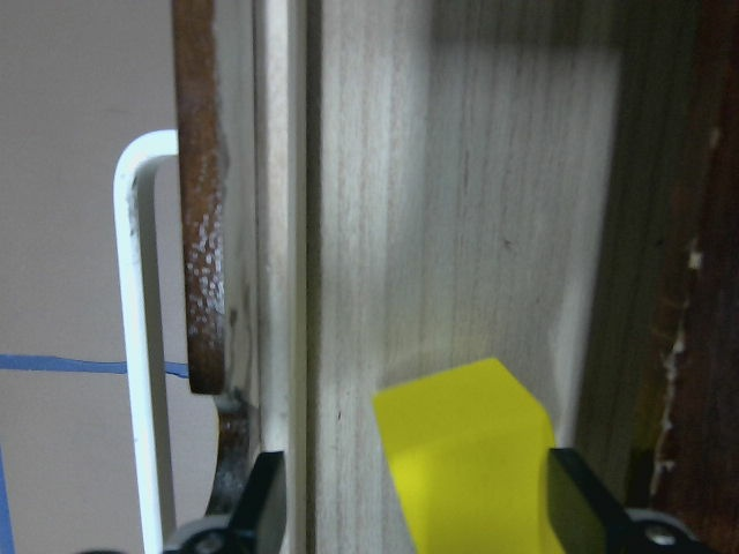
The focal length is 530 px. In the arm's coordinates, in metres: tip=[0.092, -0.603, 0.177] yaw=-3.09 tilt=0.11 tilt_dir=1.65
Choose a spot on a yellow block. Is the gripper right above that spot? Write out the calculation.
Yellow block: pixel (462, 451)
Spot straight below the gripper: (411, 450)
Offset right in the image: about 0.016 m
Offset up in the image: about 0.001 m
Image right, in the arm's axes = (cos(yaw), sin(yaw)) = (cos(-3.09), sin(-3.09)) = (-0.999, -0.052)
Image up, in the arm's axes = (-sin(yaw), cos(yaw)) = (0.052, -0.999)
Move = offset right * image right + offset up * image up = 0.016 * (-0.999, -0.052) + 0.001 * (0.052, -0.999) = (-0.016, -0.002) m
Goal = tip + move = (0.092, -0.603) + (-0.016, -0.002) = (0.076, -0.605) m
Distance to move = sqrt((-0.016)^2 + (-0.002)^2) = 0.016 m
Lined up (within 0.02 m)? 0.016 < 0.02, so yes
